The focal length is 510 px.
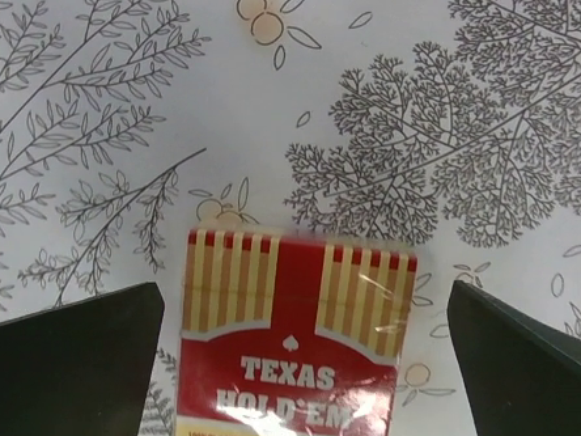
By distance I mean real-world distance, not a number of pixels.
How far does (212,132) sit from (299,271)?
0.052 m

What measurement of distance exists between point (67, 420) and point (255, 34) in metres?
0.114

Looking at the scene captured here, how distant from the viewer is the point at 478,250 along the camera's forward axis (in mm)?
159

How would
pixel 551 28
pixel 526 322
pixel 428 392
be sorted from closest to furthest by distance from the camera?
1. pixel 526 322
2. pixel 551 28
3. pixel 428 392

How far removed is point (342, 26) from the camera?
152mm

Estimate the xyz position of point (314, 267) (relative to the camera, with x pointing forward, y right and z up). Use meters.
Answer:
(0.144, 0.007, -0.014)

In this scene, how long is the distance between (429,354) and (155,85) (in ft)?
0.402

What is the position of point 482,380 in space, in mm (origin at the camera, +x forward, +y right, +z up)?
(121, 47, -39)

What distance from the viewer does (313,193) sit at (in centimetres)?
16.1

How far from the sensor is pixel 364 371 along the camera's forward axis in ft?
0.484

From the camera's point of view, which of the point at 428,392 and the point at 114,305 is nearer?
the point at 114,305

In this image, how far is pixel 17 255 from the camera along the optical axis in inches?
6.82

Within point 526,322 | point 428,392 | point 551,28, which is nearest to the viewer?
point 526,322

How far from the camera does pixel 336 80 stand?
0.155 meters

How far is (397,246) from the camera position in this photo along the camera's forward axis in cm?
16.1

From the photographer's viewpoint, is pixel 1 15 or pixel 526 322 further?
pixel 1 15

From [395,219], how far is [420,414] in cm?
6.8

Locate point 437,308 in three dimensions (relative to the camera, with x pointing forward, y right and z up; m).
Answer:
(0.164, 0.048, -0.029)

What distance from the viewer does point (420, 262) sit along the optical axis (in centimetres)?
16.2

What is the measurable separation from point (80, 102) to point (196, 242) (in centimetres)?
6.0

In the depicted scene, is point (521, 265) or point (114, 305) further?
point (521, 265)

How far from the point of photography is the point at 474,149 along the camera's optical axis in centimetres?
15.4

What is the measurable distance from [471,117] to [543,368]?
8.4 centimetres
